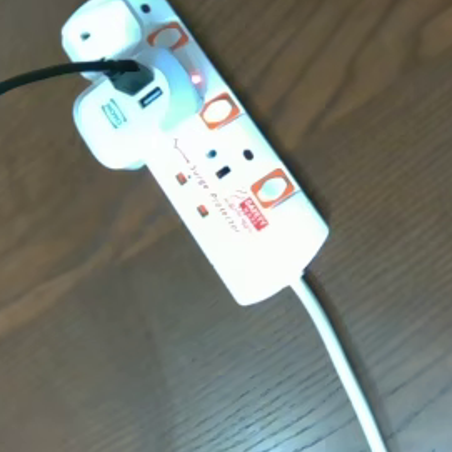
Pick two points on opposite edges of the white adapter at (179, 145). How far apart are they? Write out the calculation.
Actual span ≈ 20.4 cm
Opposite edges: (80, 7), (281, 287)
Span in the image = √((281 - 80)² + (287 - 7)²) = 345 px
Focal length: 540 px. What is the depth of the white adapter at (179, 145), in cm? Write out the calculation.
Distance = focal length × actual span / span in the image = 540 × 20.4 / 345 = 31.9 cm
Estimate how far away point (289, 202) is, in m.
0.299
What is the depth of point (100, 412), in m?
0.342
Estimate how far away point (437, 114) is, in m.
0.305
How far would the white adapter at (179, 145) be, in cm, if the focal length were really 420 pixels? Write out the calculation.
Distance = focal length × actual span / span in the image = 420 × 20.4 / 345 = 24.8 cm
